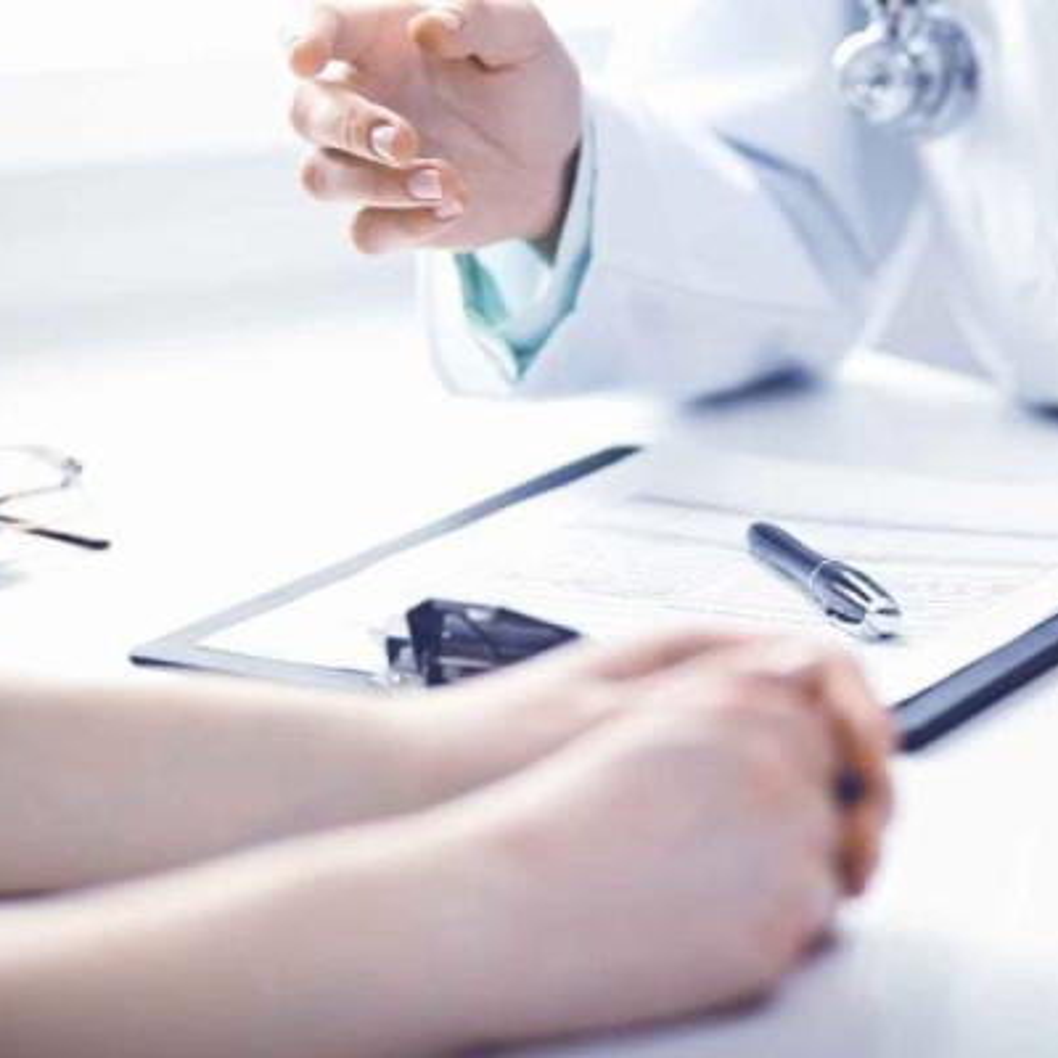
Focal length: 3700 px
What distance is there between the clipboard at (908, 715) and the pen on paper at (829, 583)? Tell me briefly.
Approximately 4 inches.

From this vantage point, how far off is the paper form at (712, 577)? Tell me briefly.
Roughly 45 inches.

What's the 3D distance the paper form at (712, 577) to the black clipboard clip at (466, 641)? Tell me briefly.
Just about 5 inches.

